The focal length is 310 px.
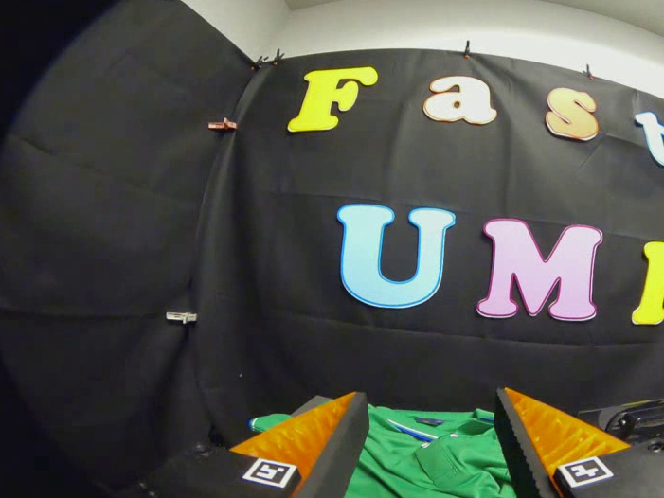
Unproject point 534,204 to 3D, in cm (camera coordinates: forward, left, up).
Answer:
(72.4, -56.7, 15.7)

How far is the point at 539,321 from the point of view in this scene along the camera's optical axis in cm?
68.1

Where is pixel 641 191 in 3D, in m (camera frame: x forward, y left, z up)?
(0.573, -0.949, 0.235)

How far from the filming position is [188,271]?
3.367 feet

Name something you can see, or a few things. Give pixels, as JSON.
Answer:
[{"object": "green garment", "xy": [428, 489]}]

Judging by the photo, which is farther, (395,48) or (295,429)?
(395,48)

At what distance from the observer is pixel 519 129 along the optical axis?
0.758 meters

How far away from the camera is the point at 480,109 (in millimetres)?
816

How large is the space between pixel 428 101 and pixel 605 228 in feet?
2.469

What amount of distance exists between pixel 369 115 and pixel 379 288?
0.660 meters

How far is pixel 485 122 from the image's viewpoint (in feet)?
2.644

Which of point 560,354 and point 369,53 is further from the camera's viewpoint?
point 369,53

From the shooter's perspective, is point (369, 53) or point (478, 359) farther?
point (369, 53)

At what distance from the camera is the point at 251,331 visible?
1.034 metres

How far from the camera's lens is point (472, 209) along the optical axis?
0.794 m

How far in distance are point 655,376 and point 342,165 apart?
1.364 meters

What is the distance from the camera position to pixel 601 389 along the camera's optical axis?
55.8cm

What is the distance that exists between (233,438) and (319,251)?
102.3cm
